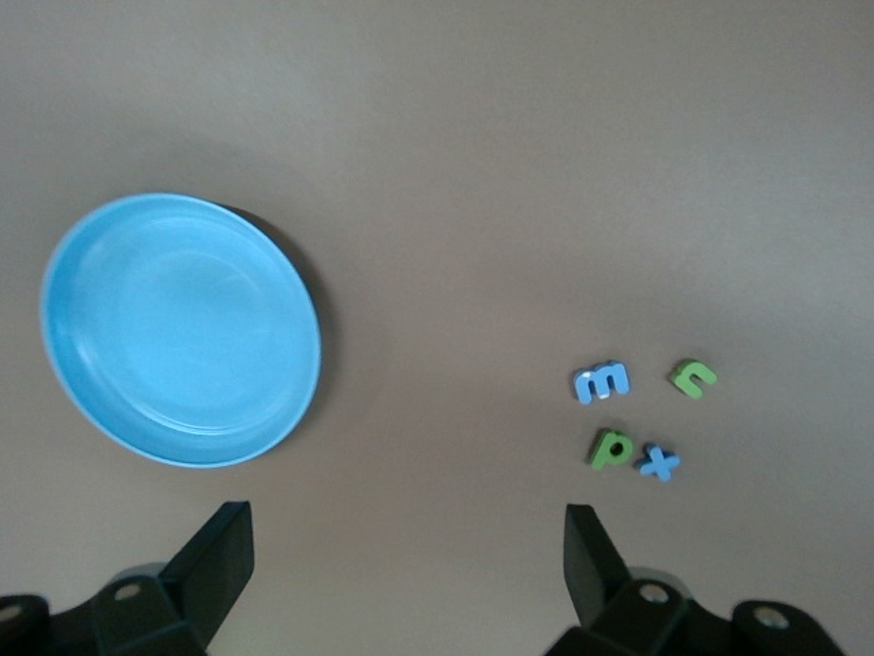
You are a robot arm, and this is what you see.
The span of the sky blue plate at (180, 327) from edge to edge is 19.8 cm.
The distance from the camera to the sky blue plate at (180, 327) is 38.7 cm.
